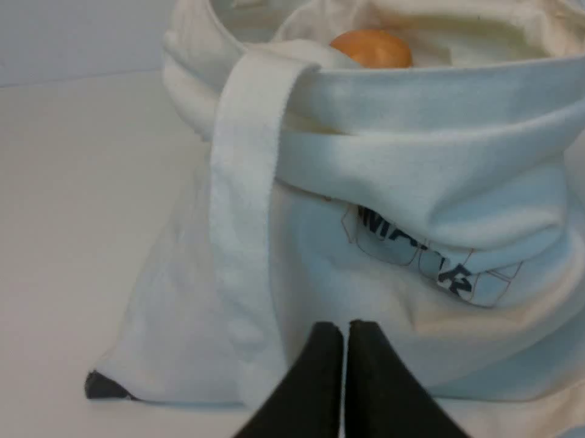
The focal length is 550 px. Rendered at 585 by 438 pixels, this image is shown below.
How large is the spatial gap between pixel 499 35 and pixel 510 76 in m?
0.11

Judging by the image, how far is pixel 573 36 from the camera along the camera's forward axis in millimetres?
212

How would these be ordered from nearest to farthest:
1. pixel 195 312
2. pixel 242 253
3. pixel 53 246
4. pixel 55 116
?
pixel 242 253
pixel 195 312
pixel 53 246
pixel 55 116

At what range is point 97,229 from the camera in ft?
1.21

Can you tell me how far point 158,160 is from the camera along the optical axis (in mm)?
422

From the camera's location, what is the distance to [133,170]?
1.359 feet

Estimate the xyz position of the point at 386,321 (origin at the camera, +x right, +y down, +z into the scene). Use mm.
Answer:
(34, 37, 198)

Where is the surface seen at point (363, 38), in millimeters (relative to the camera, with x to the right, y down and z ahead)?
(38, -98, 297)

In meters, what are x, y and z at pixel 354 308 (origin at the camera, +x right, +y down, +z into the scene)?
(0.022, 0.032, 0.197)

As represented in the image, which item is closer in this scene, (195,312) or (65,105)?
(195,312)

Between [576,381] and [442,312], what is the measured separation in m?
0.09

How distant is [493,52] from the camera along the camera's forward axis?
0.27 meters

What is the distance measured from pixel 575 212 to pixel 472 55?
0.10 meters

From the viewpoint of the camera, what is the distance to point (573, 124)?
0.18 metres

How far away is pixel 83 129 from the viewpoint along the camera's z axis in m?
0.46

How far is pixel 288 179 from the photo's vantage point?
0.19 meters

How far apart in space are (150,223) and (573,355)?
261mm

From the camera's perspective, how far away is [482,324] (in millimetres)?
211

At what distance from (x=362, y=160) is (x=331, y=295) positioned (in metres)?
0.05

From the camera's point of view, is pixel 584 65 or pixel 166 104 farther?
pixel 166 104

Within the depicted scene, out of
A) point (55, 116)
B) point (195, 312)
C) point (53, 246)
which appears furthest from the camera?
point (55, 116)

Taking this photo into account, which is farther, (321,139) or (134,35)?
(134,35)
